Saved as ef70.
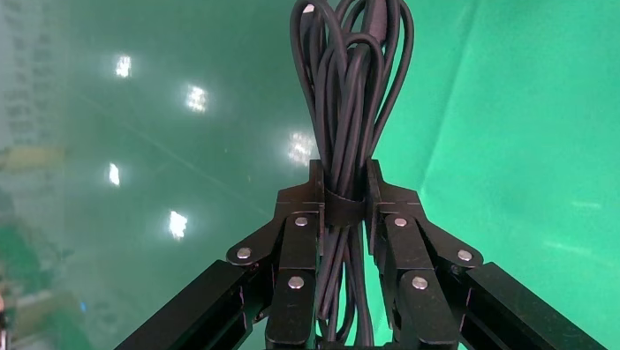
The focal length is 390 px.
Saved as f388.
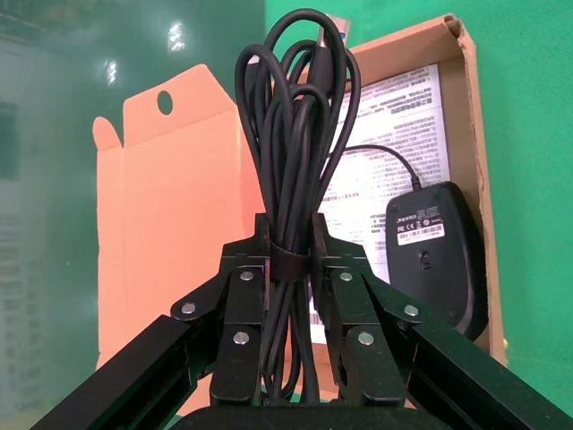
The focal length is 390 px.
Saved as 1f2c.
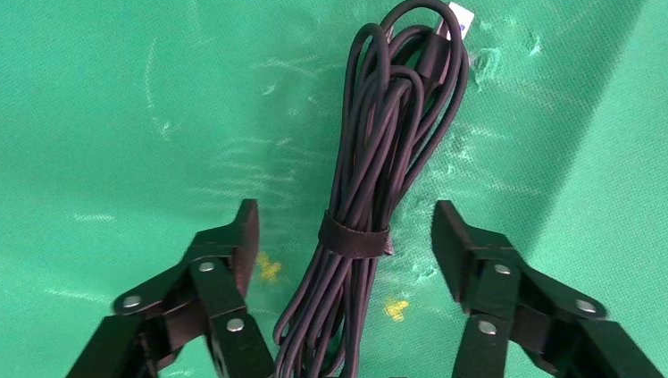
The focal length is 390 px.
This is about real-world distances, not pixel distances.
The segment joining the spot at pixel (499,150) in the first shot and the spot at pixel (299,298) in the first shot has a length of 29.1 cm.
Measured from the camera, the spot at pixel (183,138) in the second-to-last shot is 43.4 cm away.
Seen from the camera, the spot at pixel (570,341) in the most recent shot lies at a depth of 9.8 cm.
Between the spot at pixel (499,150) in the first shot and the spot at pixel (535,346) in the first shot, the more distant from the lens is the spot at pixel (499,150) in the first shot.
